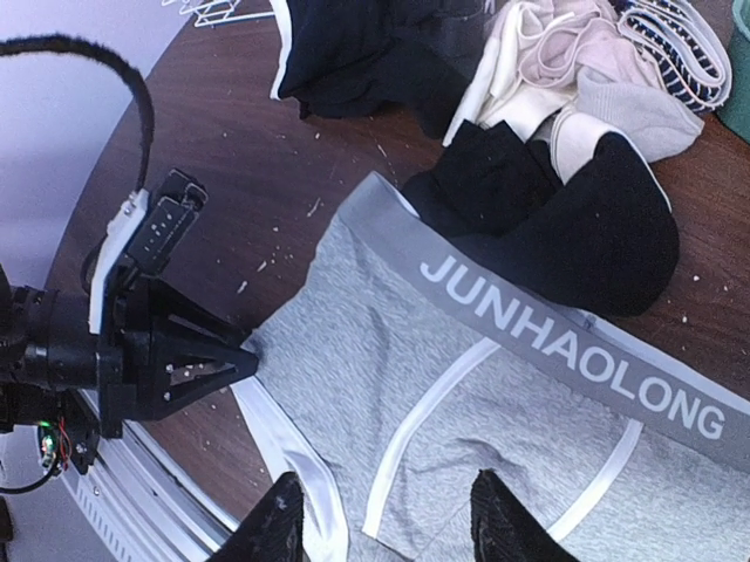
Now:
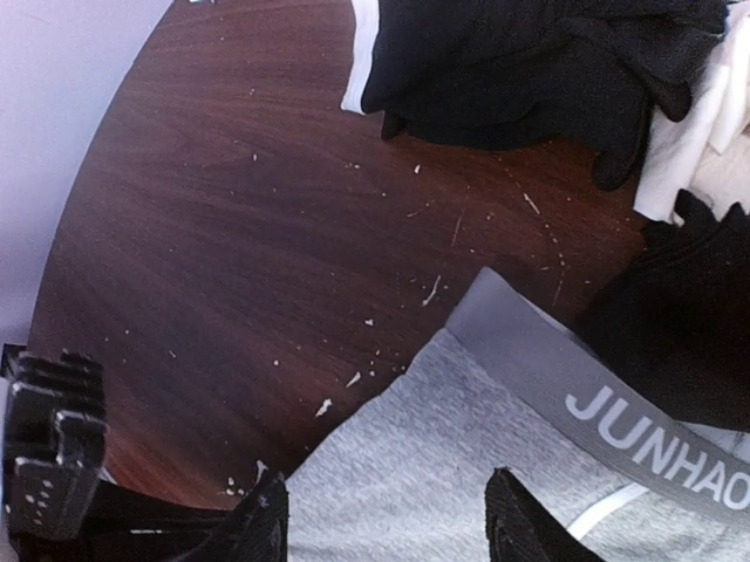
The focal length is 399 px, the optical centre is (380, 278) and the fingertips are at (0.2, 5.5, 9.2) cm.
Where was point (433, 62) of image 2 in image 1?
[321, 64]
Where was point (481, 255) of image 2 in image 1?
[346, 184]
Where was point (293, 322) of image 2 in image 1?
[231, 233]
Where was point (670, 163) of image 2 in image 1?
[462, 106]
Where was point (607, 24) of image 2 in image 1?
[418, 27]
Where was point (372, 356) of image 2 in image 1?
[275, 250]
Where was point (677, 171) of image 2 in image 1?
[465, 110]
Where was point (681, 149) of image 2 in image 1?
[467, 95]
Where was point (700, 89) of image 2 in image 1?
[482, 55]
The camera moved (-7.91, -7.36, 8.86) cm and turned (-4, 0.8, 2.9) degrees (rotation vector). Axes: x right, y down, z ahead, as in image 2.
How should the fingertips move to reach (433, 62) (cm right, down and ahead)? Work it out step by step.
In image 1: (321, 64)
Lens distortion: too large to triangulate
Estimated depth: about 15.7 cm
Right of the camera: about 2.3 cm
Down from the camera: about -9.5 cm
From the fingertips = (right, down, depth) - fingertips = (2.3, -9.5, 15.7) - (0.2, 5.5, 9.2) = (2.1, -15.0, 6.5) cm
Would closing now pinch that exact spot? no
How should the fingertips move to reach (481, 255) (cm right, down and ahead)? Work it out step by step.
In image 1: (346, 184)
Lens distortion: small
Corrected for the turn = (346, 184) rotated by (4, -0.8, -2.9) degrees = (334, 156)
Shift in x = 334 - 481 = -147 px
Pixels from centre = 334 - 380 = -46 px
Depth = (focal length * move right - pixels from centre * move ahead) / shift = (399 * (-7.91) - (-46) * 8.86) / (-147) = (-3156.09 - (-407.56)) / (-147) = -2748.53 / (-147) = 18.7 cm
Right of the camera = (x - centre x) * depth / focal length = (481 - 380) * 18.7 / 399 = 4.7 cm
Down from the camera = (y - centre y) * depth / focal length = (255 - 278) * 18.7 / 399 = -1.1 cm
From the fingertips = (right, down, depth) - fingertips = (4.7, -1.1, 18.7) - (0.2, 5.5, 9.2) = (4.5, -6.6, 9.5) cm
Would closing now pinch that exact spot? no
